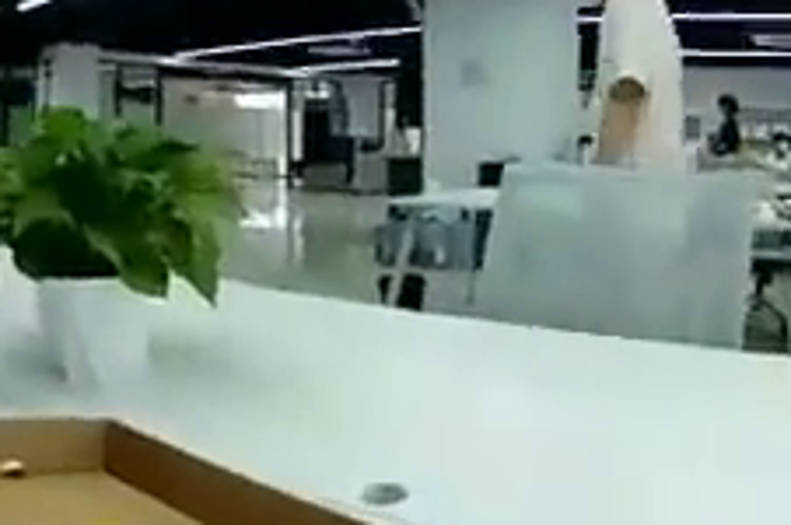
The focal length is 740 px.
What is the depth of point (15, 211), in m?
0.80
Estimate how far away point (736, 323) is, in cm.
100.2
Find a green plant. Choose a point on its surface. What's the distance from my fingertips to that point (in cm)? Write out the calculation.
Where the fingertips would meet: pixel (426, 516), depth: about 12.8 cm
Green plant: pixel (103, 201), depth: about 81.1 cm
Ahead = object depth - fingertip depth = 81.1 - 12.8 = 68.3 cm
Right of the fingertips: about -31.2 cm
Down from the fingertips: about -7.2 cm
Straight-line distance = sqrt(ahead^2 + right^2 + down^2) = sqrt(68.3^2 + (-31.2)^2 + (-7.2)^2) = 75.4 cm
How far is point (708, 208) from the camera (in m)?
1.07
